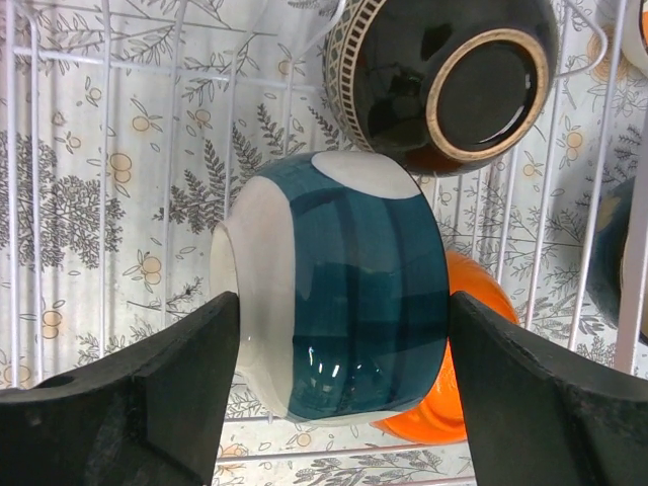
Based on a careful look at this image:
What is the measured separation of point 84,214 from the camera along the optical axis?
0.816ft

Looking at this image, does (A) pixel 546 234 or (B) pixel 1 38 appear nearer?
(B) pixel 1 38

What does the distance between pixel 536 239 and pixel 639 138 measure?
11.2cm

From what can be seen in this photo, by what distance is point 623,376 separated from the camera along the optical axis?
7.5 cm

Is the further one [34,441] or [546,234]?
[546,234]

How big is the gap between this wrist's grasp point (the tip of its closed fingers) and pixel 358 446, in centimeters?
19.3

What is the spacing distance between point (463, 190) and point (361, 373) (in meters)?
0.198

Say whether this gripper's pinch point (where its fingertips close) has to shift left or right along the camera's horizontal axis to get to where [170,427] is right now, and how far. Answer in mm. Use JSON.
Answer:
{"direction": "left", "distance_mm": 38}

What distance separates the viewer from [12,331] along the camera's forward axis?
249mm

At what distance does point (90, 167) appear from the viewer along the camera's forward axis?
24.7 centimetres

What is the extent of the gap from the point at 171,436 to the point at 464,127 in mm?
153

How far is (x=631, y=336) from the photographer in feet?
0.628

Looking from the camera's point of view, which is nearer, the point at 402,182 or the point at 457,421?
the point at 402,182

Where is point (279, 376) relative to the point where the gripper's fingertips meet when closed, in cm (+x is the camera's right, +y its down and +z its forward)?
(-2.0, 2.0, -1.8)

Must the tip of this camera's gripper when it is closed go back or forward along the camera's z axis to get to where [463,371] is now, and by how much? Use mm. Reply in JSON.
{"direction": "back", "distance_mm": 22}

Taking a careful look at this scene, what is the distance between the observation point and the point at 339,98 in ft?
0.659

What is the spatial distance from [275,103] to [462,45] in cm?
12.9

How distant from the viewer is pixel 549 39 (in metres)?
0.171

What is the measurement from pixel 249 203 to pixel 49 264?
162mm

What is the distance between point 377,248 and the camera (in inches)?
5.09

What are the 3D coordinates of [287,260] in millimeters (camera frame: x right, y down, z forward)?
(-11, 5, 131)

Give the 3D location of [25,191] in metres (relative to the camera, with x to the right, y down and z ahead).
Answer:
(-0.160, -0.027, 0.242)

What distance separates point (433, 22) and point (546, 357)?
0.133m

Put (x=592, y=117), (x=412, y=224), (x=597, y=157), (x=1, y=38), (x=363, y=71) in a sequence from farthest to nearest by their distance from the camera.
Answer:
(x=592, y=117) > (x=597, y=157) > (x=1, y=38) > (x=363, y=71) > (x=412, y=224)

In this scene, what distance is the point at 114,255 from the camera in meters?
0.254

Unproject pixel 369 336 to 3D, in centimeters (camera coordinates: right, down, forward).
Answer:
(1.3, 2.7, 12.5)

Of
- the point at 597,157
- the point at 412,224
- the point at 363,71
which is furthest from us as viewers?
the point at 597,157
